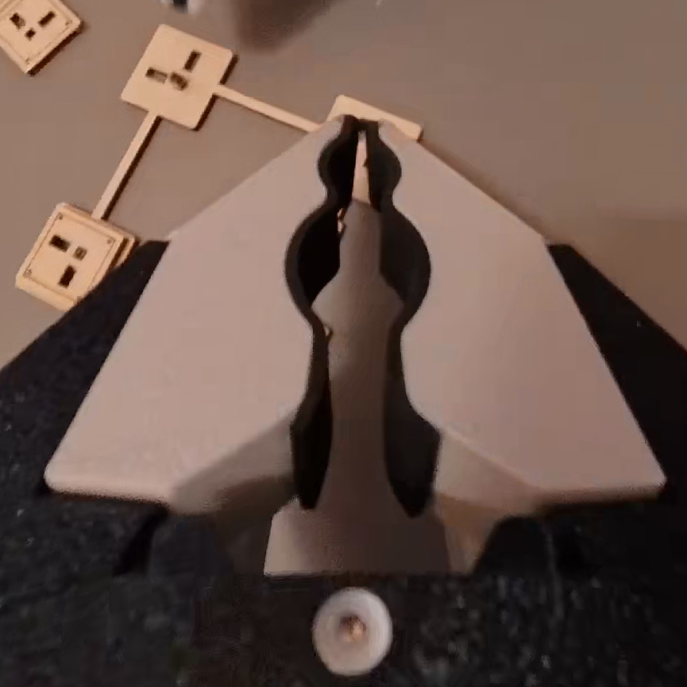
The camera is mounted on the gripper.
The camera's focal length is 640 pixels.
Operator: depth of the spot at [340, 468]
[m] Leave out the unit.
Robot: 0.169
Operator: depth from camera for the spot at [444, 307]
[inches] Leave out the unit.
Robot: 3.4
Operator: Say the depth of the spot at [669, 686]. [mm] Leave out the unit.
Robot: 54
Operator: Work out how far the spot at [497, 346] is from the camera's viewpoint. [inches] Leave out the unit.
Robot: 3.2
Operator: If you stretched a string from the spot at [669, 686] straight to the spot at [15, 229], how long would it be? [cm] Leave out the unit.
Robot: 18.2
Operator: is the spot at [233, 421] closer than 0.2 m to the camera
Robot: Yes.
